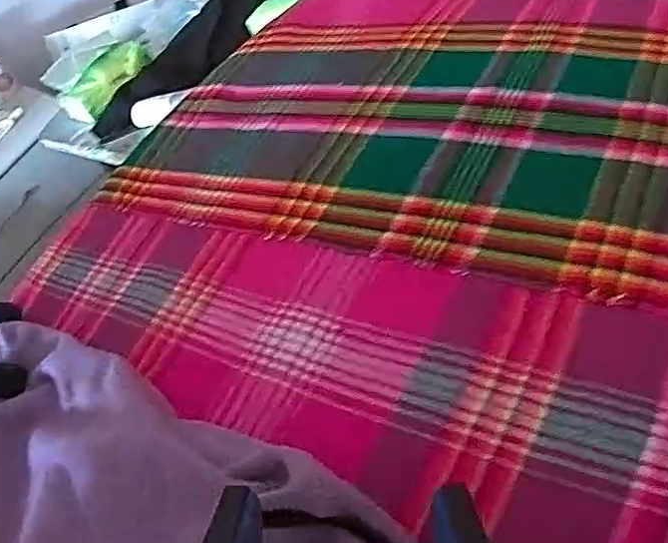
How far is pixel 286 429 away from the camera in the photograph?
0.693 feet

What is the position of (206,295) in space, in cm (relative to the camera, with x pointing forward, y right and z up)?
(27.3, -5.7, -1.1)

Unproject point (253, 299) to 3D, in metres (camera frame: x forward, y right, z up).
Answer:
(0.259, -0.034, -0.012)

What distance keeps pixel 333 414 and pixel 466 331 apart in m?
0.054

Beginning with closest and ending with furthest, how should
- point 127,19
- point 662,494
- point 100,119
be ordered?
point 662,494 → point 100,119 → point 127,19

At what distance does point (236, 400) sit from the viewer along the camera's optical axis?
0.228 meters

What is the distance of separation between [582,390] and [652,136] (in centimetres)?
12.1

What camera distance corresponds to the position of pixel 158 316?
27.9cm

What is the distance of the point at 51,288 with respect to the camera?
0.339 m

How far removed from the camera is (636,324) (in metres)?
0.180

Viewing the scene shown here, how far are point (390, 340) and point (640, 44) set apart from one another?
202mm

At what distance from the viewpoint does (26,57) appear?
1316 millimetres

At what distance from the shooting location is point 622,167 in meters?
0.223

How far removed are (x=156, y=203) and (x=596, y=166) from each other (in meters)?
0.238

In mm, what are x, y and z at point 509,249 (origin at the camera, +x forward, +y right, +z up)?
(220, 65, 9)

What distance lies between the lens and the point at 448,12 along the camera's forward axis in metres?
0.352

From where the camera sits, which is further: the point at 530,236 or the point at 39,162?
the point at 39,162

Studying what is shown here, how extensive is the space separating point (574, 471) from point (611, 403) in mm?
24

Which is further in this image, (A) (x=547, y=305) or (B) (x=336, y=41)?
(B) (x=336, y=41)

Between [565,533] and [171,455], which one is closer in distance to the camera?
[565,533]

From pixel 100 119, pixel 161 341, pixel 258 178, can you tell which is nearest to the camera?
pixel 161 341

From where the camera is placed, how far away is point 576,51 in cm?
28.1

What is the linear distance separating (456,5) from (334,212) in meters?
0.181
